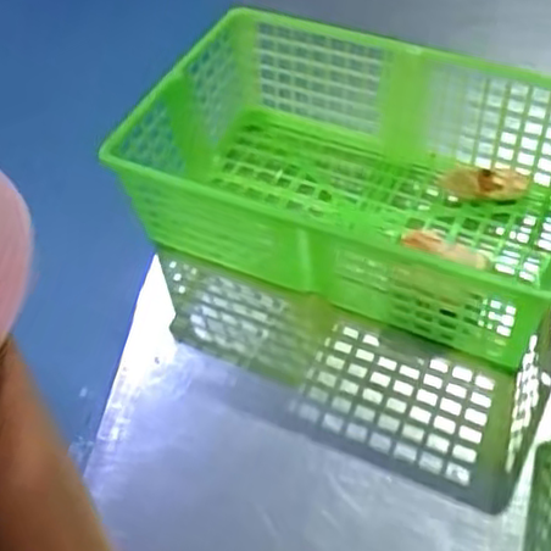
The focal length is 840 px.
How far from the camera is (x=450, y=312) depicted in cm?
56.5

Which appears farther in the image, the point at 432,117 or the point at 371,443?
the point at 432,117

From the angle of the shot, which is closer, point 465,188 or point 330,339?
point 330,339

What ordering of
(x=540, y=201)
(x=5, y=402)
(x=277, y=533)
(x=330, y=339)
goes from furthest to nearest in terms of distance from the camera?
1. (x=540, y=201)
2. (x=330, y=339)
3. (x=277, y=533)
4. (x=5, y=402)

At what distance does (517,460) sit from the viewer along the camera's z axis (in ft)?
1.79

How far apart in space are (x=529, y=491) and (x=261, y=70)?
41.3 cm

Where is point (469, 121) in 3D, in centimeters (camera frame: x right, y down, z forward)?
(15.9, -12.6, 67.6)

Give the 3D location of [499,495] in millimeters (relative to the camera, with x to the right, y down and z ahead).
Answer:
(140, 137, 531)

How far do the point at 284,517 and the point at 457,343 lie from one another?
17.2 centimetres

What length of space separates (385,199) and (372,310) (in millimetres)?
116

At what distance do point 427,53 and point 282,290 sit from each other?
0.22 metres

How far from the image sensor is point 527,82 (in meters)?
0.63

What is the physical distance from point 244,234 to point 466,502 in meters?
0.26

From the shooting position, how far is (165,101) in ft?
2.14

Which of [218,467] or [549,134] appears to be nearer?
[218,467]

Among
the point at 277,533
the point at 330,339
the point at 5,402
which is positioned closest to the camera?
the point at 5,402

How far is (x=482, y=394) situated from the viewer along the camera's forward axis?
0.57 meters

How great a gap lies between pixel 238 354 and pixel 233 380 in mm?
22

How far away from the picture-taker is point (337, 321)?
61.9cm

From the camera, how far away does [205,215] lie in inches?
26.04

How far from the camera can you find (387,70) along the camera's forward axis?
0.68 meters

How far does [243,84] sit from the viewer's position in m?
0.75

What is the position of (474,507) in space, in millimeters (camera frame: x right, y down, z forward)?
(124, 144, 526)
